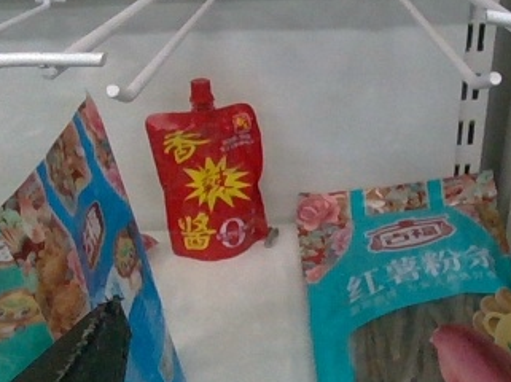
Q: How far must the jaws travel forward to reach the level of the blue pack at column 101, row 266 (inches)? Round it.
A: 8 in.
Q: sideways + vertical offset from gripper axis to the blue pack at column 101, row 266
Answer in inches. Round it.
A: Left: 5 in, down: 6 in.
